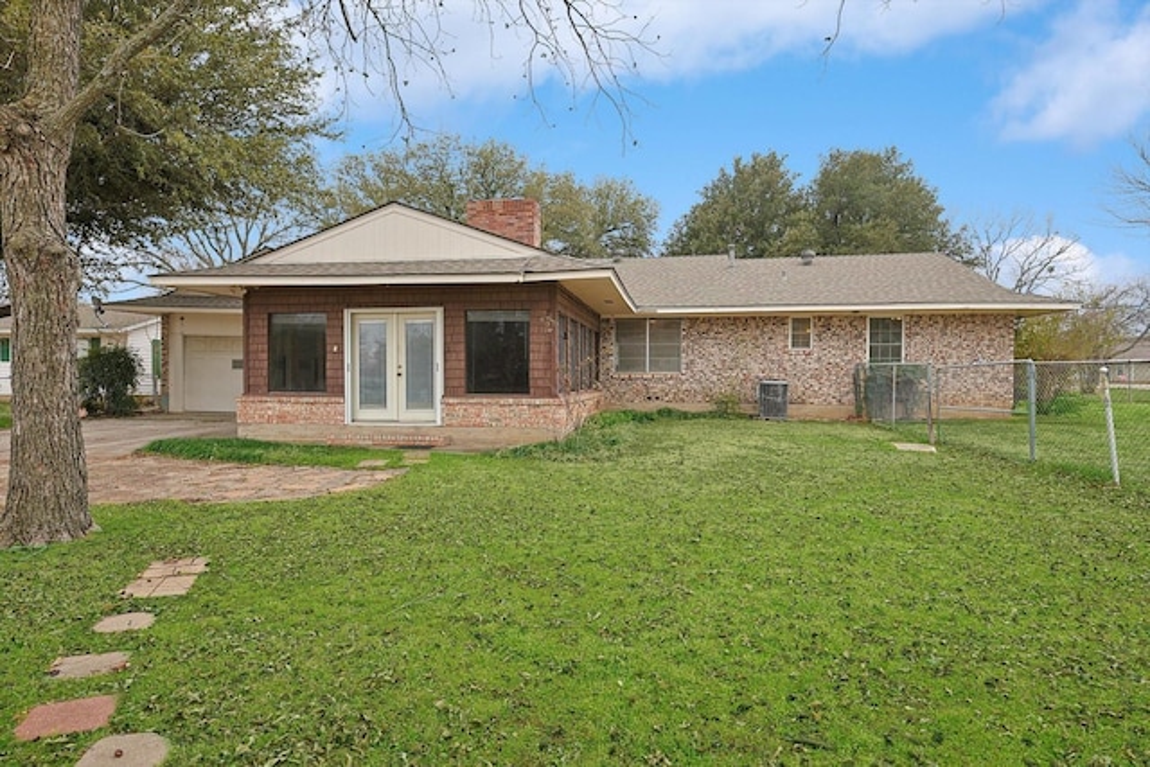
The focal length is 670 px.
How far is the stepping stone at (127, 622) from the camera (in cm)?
320.3
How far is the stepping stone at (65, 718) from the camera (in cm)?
231.6
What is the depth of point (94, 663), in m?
2.74
